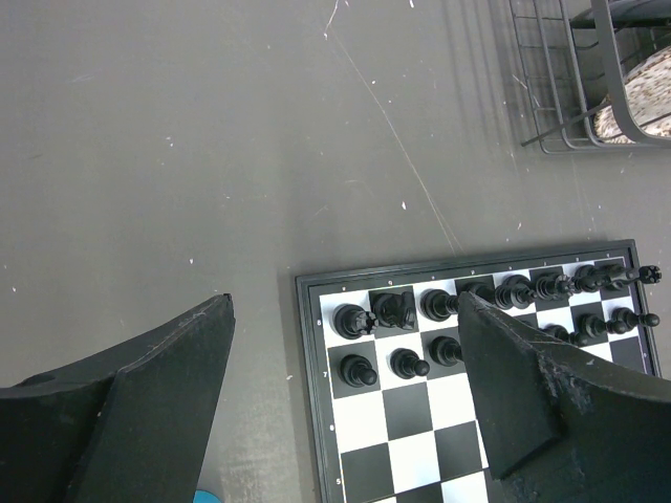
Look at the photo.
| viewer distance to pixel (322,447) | 0.270 metres |
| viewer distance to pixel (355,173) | 0.325 metres |
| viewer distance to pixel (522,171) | 0.372 metres |
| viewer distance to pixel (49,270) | 0.257 metres |
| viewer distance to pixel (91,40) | 0.282 metres |
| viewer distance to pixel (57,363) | 0.251 metres |
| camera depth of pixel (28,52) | 0.269 metres |
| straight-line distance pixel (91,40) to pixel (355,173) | 0.208 metres |
